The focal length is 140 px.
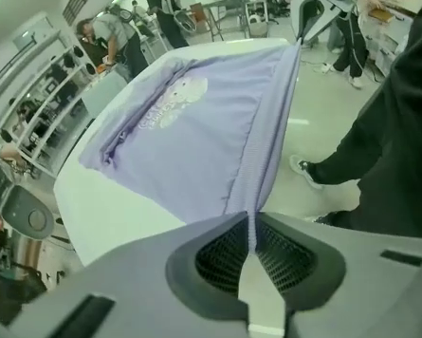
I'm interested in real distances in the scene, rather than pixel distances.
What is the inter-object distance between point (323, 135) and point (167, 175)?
1.204 meters

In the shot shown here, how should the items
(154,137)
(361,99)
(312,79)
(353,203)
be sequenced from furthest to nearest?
(312,79)
(361,99)
(353,203)
(154,137)

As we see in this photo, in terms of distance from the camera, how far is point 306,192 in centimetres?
80.8

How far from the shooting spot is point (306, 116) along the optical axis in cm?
102.9

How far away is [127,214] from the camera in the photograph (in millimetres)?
251

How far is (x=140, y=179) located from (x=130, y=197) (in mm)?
40

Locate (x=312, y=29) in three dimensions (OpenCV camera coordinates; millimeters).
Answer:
(172, -256, 140)

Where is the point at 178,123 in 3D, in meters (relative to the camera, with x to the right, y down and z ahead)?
(-0.068, -0.087, 0.281)

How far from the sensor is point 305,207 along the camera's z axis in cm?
77.6

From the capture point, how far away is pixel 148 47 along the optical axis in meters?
2.920

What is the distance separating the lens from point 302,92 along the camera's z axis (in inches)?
45.34

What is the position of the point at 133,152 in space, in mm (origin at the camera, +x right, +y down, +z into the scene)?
(-162, -30, 296)

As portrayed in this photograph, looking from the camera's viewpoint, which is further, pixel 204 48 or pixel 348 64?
pixel 348 64

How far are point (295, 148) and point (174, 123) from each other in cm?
98.2

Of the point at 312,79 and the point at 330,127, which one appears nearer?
the point at 330,127

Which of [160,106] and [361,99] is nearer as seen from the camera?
[160,106]

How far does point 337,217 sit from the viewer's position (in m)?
0.523

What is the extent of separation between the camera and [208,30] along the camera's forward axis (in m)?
3.402

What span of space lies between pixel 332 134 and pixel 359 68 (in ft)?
3.349

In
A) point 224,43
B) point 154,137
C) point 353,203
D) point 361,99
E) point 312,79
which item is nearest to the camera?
point 154,137

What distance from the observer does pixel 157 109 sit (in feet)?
1.071

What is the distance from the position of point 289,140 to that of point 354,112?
0.780 m

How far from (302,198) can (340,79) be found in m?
1.589
